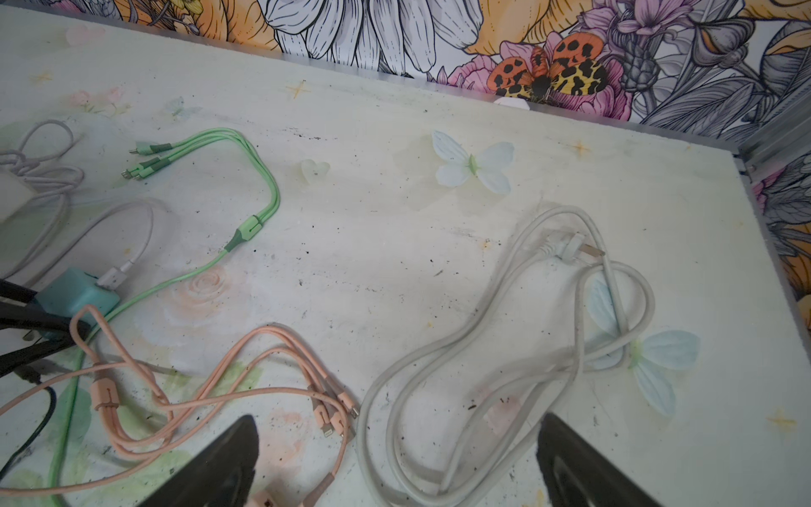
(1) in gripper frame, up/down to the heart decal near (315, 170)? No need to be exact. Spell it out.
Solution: up thirty-four millimetres
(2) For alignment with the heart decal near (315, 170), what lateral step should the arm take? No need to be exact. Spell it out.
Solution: left ninety-one millimetres
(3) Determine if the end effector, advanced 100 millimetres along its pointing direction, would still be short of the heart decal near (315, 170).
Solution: yes
